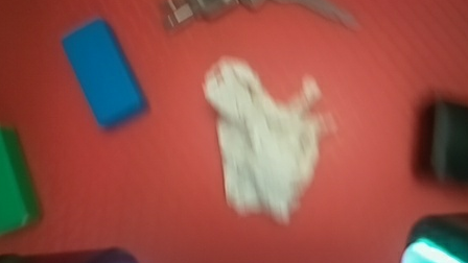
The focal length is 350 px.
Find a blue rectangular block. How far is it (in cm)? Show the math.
Position in the image: (103, 72)
Endpoints: (81, 27), (126, 119)
Span in pixels = sqrt((126 - 81)**2 + (119 - 27)**2) = 102 px
True span ~ 5.9 cm
Depth = focal length * true span / span in pixels = 350 * 5.9 / 102 = 20.2 cm
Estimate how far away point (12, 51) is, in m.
0.203
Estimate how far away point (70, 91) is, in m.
0.200
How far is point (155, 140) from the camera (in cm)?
19.9
